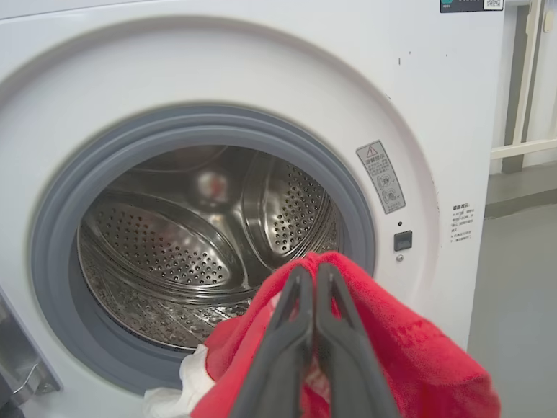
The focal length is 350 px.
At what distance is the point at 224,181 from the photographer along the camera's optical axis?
0.610 metres

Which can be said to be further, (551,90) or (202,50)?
(551,90)

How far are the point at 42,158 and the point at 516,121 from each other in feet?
5.063

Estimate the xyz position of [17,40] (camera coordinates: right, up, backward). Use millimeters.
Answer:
(-160, 104, -226)

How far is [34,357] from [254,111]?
291 millimetres

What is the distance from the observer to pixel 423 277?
385 millimetres

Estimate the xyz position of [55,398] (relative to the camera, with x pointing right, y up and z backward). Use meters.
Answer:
(-0.219, -0.187, -0.352)

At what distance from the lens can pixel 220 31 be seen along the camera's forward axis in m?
0.253

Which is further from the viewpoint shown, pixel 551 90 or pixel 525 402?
pixel 551 90

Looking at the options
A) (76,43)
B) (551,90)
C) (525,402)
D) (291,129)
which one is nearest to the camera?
(76,43)

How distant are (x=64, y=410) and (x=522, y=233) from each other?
1235 mm

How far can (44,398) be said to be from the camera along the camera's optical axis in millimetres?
349

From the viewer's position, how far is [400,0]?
0.262m

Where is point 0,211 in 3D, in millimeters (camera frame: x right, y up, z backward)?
(-208, -2, -277)

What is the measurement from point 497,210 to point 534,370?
0.660 meters

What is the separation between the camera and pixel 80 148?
0.271 meters

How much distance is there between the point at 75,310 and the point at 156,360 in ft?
0.392

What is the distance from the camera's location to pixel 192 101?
27.2 cm

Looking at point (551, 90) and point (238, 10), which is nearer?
point (238, 10)

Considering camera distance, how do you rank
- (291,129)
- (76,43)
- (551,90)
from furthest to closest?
(551,90) → (291,129) → (76,43)

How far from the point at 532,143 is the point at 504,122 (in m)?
0.136

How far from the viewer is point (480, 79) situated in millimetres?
297

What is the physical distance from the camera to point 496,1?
0.912 feet
